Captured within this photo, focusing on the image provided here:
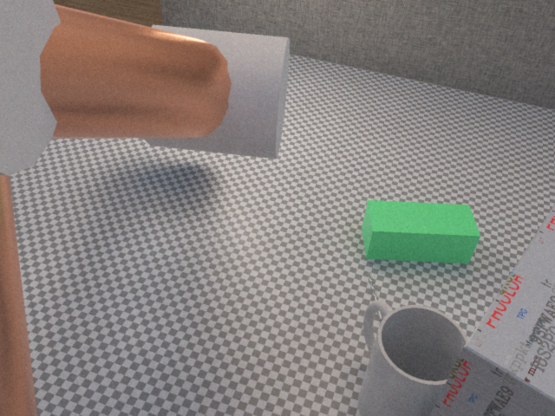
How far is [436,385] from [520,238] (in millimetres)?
360

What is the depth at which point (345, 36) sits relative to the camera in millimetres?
1006

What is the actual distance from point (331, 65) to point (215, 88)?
726 millimetres

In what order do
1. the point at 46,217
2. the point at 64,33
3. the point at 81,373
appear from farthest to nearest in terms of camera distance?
the point at 46,217 > the point at 81,373 > the point at 64,33

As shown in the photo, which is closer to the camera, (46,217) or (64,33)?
(64,33)

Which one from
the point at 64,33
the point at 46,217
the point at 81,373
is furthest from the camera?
the point at 46,217

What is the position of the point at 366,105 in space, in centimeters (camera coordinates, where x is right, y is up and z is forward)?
(15.4, 17.8, 93.9)

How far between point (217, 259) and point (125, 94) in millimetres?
388

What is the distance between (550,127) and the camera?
91.5cm

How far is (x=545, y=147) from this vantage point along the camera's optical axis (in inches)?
34.29

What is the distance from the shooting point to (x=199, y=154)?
81.2 centimetres

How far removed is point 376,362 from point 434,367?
88 mm

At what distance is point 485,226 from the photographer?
727mm

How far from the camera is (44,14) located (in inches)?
9.65

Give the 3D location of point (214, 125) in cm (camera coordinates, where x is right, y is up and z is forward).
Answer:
(-4.4, 5.7, 37.5)

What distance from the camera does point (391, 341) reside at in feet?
1.683

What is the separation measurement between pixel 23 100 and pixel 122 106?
66 mm

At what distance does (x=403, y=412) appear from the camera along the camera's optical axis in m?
0.462

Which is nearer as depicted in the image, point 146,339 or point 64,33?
point 64,33

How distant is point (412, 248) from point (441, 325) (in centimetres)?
18.5

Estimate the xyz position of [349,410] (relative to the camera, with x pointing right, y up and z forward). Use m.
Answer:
(0.070, -0.196, 0.525)

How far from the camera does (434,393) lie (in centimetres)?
43.6
